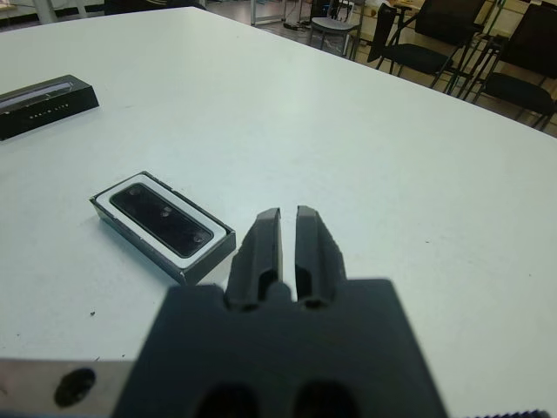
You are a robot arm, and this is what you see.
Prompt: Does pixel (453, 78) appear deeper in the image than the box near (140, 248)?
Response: Yes.

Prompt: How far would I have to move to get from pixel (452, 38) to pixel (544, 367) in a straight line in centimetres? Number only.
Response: 261.5

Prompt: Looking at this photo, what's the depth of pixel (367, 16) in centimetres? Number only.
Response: 229.1

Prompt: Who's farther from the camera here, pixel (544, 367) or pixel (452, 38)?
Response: pixel (452, 38)

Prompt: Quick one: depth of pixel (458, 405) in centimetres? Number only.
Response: 15.2

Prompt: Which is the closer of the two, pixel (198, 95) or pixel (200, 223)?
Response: pixel (200, 223)

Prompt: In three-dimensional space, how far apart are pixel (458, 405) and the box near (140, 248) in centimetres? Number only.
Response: 23.4

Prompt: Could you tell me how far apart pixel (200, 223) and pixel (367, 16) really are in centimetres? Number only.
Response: 290.8

